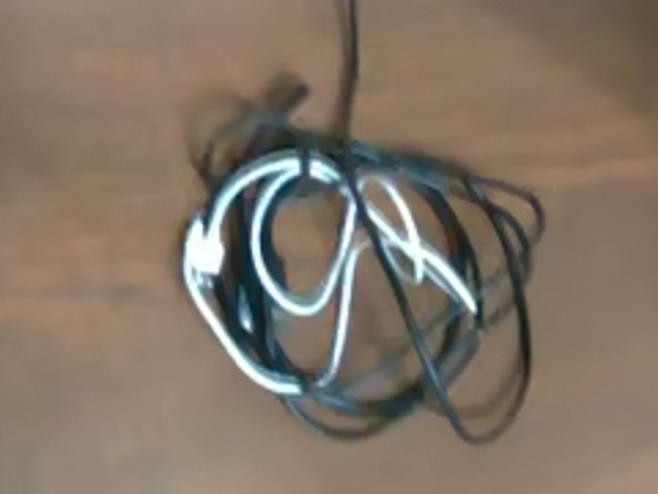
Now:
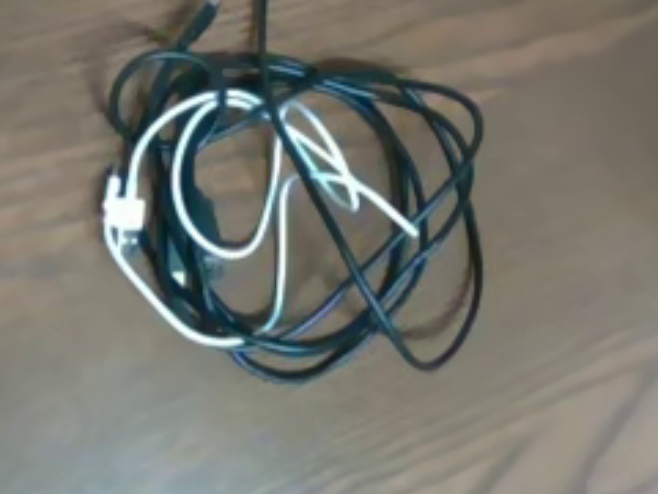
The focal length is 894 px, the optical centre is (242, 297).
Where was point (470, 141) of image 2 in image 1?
[530, 236]
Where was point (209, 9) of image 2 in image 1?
[302, 90]
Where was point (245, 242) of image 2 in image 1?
[311, 301]
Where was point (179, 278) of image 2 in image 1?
[246, 324]
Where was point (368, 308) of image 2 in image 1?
[423, 376]
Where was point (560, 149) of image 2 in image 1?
[615, 263]
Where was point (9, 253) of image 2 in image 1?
[93, 278]
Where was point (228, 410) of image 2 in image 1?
[276, 457]
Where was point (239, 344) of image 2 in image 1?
[296, 393]
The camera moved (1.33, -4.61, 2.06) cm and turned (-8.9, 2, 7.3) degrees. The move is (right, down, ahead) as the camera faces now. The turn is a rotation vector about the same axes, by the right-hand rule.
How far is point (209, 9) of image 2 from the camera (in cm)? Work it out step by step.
Match in image 1: (302, 90)
Lens distortion: small
With the camera's turn undone = (302, 90) rotated by (8.9, -2, -7.3) degrees = (236, -67)
Shift in y = -67 − 9 = -76 px
Pixels from centre = -67 − 297 = -364 px
Depth = (focal length × move down − pixels from centre × move ahead) / shift = (894 × (-4.61) − (-364) × 2.06) / (-76) = (-4121.34 − (-749.84)) / (-76) = -3371.5 / (-76) = 44.4 cm
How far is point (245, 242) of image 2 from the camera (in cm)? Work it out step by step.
Match in image 1: (311, 301)
Lens distortion: small
With the camera's turn undone = (311, 301) rotated by (8.9, -2, -7.3) degrees = (271, 155)
Shift in y = 155 − 242 = -87 px
Pixels from centre = 155 − 297 = -142 px
Depth = (focal length × move down − pixels from centre × move ahead) / shift = (894 × (-4.61) − (-142) × 2.06) / (-87) = (-4121.34 − (-292.52)) / (-87) = -3828.82 / (-87) = 44.0 cm
